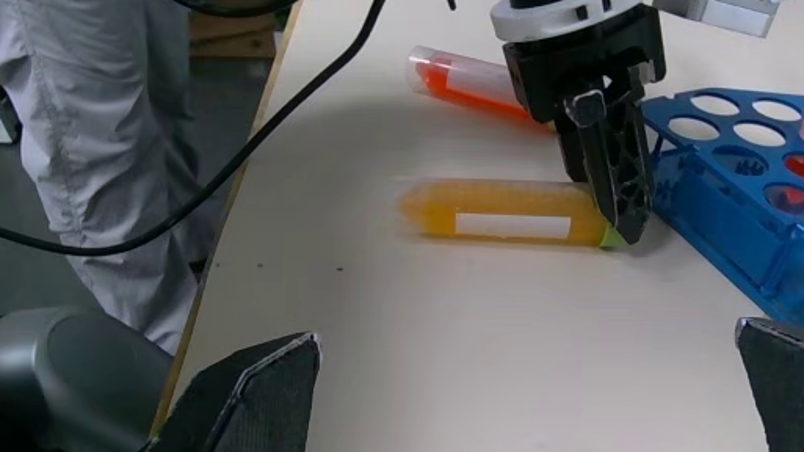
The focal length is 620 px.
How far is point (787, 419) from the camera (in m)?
0.086
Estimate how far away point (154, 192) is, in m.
0.965
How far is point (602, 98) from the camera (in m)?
0.264
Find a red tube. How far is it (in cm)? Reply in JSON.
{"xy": [466, 83], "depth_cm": 38.5}
